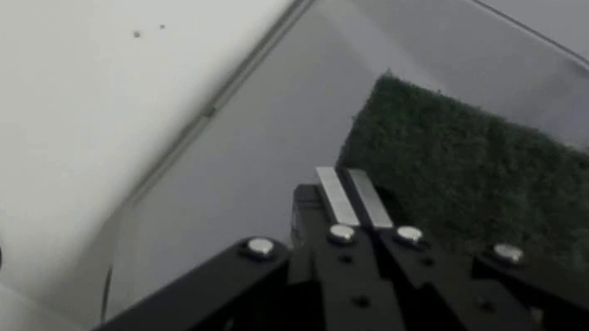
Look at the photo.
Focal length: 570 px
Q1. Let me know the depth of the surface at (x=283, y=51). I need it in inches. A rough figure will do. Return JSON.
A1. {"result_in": 14}

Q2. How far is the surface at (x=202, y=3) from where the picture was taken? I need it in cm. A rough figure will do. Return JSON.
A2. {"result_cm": 38}

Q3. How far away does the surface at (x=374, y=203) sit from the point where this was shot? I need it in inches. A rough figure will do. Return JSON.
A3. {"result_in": 6}

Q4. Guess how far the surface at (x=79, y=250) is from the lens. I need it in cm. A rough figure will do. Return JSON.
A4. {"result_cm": 46}

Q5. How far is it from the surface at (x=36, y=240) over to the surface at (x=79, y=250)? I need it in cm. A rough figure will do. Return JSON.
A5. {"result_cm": 4}

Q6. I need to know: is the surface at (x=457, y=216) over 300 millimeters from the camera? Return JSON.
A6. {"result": false}

